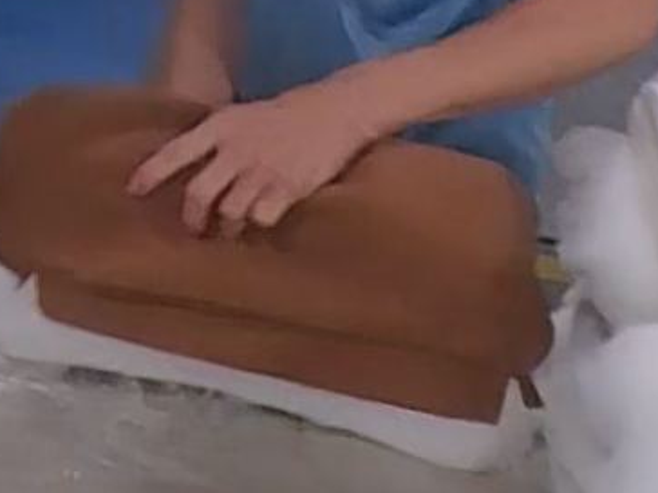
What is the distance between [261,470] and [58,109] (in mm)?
329

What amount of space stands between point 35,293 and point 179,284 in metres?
0.121

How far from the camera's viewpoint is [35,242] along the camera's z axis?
0.837 metres

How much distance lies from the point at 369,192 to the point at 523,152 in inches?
8.99

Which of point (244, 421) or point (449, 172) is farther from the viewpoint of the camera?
point (244, 421)

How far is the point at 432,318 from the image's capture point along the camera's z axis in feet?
2.828

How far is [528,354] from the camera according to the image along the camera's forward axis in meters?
0.863

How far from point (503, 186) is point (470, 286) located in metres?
0.081

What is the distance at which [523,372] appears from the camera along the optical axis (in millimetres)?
866

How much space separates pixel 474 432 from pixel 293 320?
17.4cm

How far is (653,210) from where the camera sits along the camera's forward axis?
0.754m

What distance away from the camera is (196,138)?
0.780 meters

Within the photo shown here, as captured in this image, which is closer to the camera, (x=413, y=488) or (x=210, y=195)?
(x=210, y=195)

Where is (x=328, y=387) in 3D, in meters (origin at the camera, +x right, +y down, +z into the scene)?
(-0.001, 0.113, 0.877)

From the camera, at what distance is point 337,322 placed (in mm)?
858

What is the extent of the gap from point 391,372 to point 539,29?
290 millimetres

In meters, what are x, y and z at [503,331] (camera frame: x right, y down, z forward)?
(0.136, 0.066, 0.862)

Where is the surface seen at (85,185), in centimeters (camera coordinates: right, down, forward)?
(-18.2, -4.6, 80.8)

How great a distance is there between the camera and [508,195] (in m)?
0.838

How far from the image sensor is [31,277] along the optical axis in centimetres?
84.6

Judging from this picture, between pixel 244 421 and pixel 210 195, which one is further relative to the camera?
pixel 244 421
